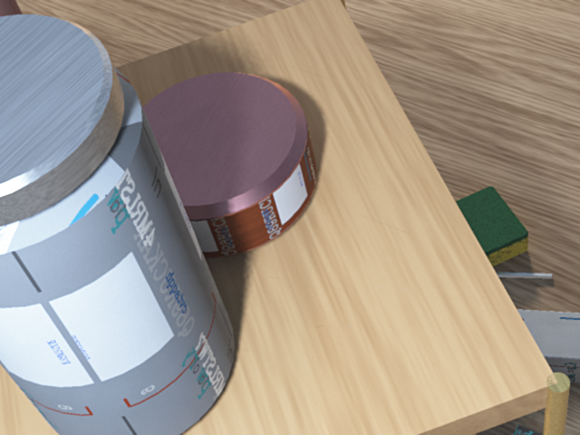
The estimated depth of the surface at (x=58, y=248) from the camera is 271 mm.
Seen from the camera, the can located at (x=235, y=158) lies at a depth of 407 mm.
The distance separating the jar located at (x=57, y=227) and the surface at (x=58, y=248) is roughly 7 mm.
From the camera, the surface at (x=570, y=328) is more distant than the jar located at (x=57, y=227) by 545 mm.
